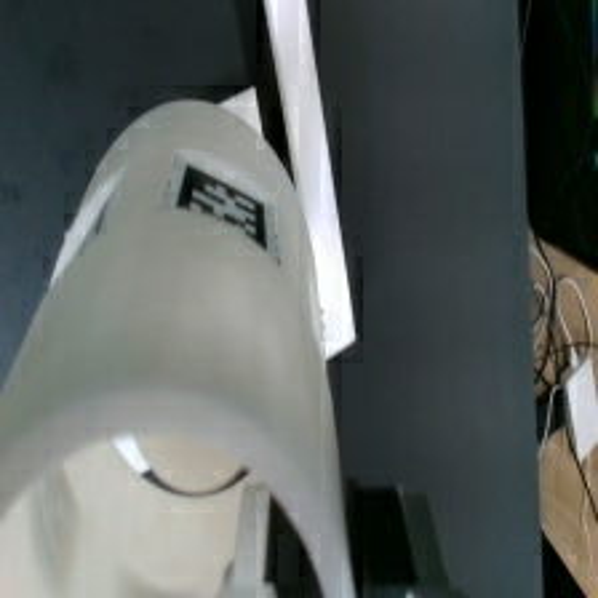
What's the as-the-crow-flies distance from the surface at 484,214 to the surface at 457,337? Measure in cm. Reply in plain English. A straight line from the surface at 484,214 to the surface at 457,337 would be 5.7 cm long.
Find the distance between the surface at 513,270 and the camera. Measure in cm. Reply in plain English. In this image, the depth of the surface at 513,270 is roughly 33.4 cm.
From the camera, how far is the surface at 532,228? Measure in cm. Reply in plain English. The camera sees the surface at 532,228 at a depth of 121.9 cm.
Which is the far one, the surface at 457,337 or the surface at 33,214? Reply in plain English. Comparing how far the surface at 457,337 and the surface at 33,214 are from the camera, the farther is the surface at 457,337.
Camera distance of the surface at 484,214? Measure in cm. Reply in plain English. The surface at 484,214 is at a depth of 32.2 cm.
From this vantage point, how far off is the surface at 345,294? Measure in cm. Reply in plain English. The camera is separated from the surface at 345,294 by 28.0 cm.
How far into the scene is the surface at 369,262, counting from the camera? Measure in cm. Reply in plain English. Seen from the camera, the surface at 369,262 lies at a depth of 31.1 cm.
